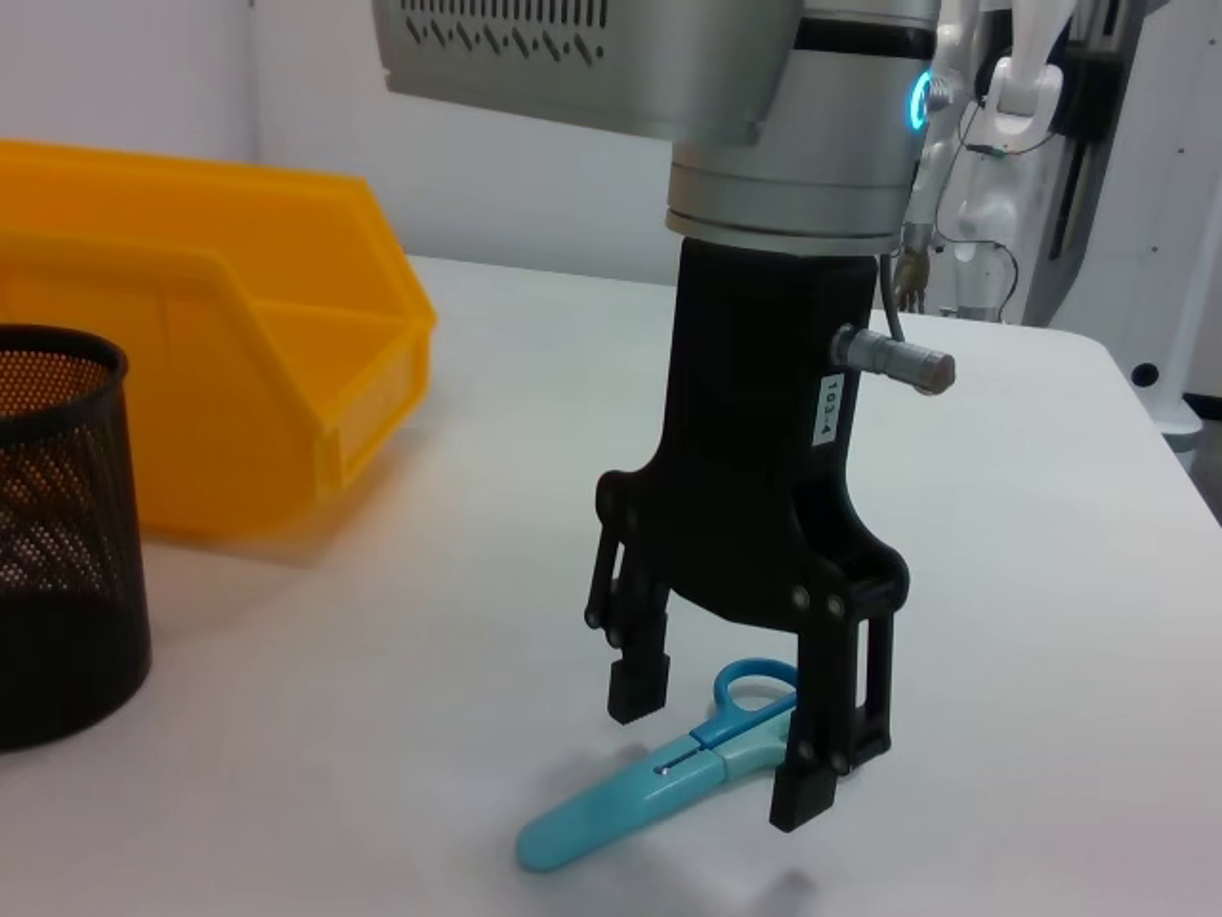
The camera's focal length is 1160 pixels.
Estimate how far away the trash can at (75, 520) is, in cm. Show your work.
Real span ~ 12.1 cm
Opposite edges: (75, 333), (75, 730)
Span in pixels = 730 - 333 = 397 px
Depth = focal length * real span / span in pixels = 1160 * 12.1 / 397 = 35.4 cm
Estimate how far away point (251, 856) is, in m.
0.31
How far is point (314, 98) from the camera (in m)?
0.86
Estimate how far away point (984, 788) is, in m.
0.36
